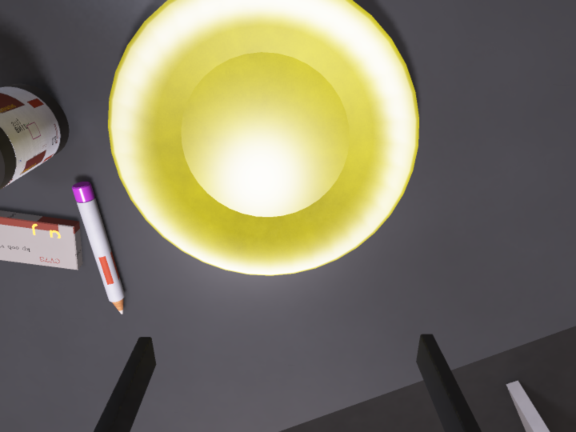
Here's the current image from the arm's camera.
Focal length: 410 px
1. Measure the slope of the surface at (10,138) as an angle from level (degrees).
89
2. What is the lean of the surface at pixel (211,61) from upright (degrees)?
72
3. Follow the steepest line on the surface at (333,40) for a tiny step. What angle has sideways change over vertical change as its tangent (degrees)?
67
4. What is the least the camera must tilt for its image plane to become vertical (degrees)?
63
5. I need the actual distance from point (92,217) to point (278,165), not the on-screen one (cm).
17.1
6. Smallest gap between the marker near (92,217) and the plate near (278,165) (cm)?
3.8
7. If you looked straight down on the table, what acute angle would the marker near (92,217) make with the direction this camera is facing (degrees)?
3
